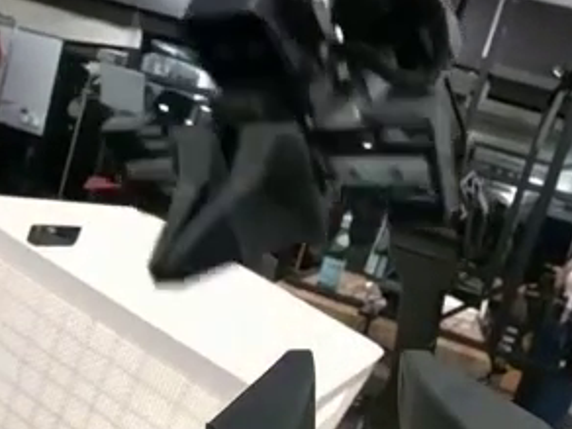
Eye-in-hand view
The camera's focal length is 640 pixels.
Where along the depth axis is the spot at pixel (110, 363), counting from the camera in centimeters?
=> The camera is 51.5 cm from the spot at pixel (110, 363).
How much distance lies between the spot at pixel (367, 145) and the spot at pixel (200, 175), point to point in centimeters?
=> Roughly 9.3 cm in a straight line.
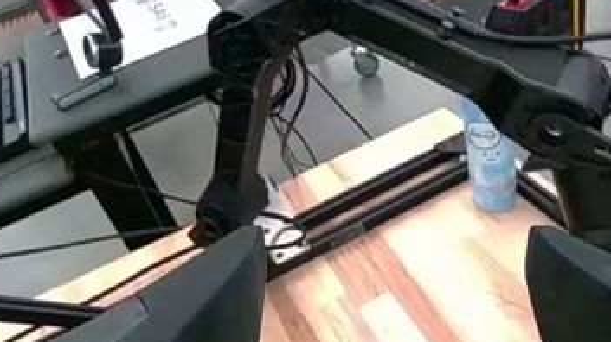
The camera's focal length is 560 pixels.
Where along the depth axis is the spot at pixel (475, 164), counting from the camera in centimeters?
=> The camera is 70.4 cm from the spot at pixel (475, 164).
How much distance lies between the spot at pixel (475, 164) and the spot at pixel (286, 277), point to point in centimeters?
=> Roughly 28.4 cm in a straight line.
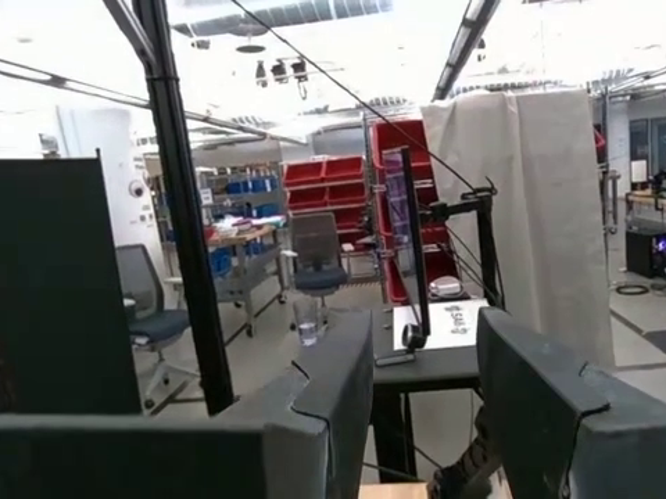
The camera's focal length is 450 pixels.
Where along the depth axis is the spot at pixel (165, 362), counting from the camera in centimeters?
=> The camera is 363.3 cm from the spot at pixel (165, 362).
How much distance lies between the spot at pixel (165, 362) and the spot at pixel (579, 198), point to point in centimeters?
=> Roughly 314.8 cm in a straight line.
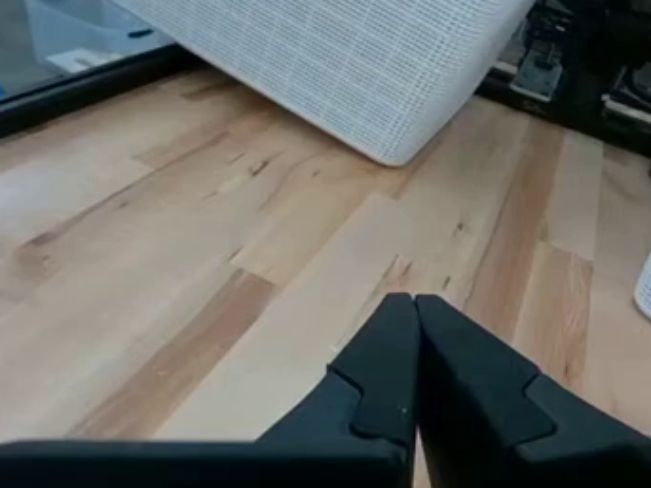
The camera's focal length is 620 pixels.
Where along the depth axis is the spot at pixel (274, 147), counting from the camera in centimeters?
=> The camera is 51.7 cm from the spot at pixel (274, 147).
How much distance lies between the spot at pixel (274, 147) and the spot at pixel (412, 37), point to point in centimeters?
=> Roughly 14.9 cm in a straight line.
